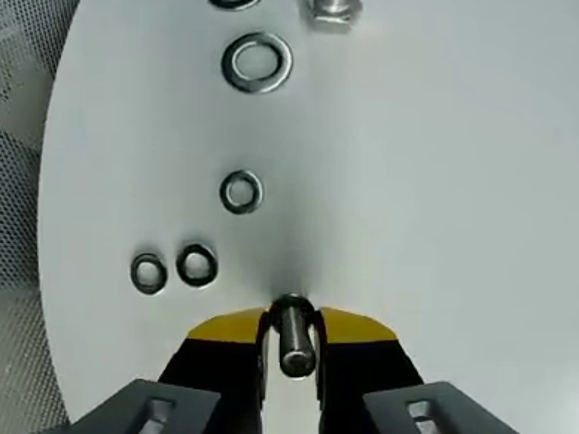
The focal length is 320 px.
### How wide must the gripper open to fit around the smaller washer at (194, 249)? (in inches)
approximately 0.8 in

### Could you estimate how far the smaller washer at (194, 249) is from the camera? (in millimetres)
approximately 136 mm

